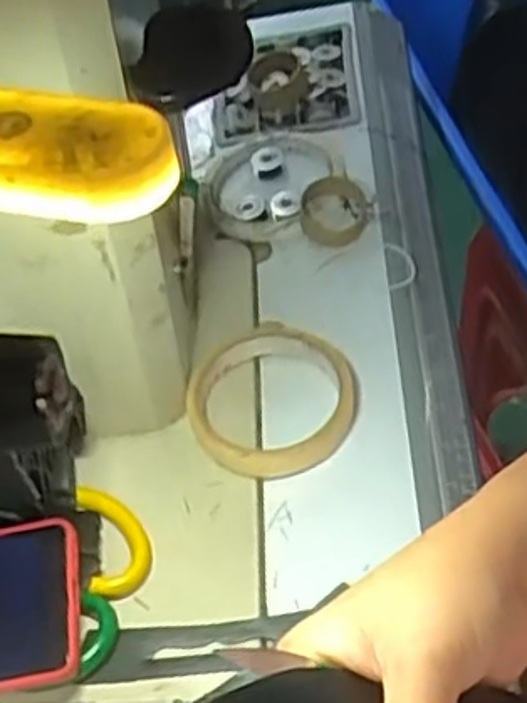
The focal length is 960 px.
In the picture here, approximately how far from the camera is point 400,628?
0.286 meters

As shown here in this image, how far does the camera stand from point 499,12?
3.192 feet

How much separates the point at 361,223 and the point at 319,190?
34 mm

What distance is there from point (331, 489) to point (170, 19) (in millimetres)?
238

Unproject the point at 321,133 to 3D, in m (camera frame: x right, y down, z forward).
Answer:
(0.040, -0.145, 0.681)

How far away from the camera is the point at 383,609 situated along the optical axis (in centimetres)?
29.4

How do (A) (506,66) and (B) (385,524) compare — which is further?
(A) (506,66)

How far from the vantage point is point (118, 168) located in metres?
0.223

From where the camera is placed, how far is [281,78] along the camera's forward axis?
2.296ft

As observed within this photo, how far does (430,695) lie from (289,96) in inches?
20.18

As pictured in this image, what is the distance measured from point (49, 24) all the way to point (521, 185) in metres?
0.487

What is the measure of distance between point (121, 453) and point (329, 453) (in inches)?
4.41

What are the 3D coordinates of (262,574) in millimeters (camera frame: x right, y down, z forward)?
(-1, 112, 474)

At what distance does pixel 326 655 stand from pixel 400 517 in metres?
0.194

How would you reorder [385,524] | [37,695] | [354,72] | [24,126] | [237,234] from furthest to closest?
[354,72] > [237,234] > [385,524] > [37,695] > [24,126]

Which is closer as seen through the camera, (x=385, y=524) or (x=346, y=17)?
(x=385, y=524)

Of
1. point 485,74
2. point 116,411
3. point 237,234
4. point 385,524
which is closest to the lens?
point 385,524

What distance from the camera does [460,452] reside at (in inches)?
20.10

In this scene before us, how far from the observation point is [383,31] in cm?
76.0

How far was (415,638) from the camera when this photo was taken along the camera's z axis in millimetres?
280

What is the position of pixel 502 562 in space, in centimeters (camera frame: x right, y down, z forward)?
(7.7, 6.8, 30.1)

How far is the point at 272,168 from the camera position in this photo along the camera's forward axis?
66.7 cm

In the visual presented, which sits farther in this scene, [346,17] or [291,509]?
[346,17]
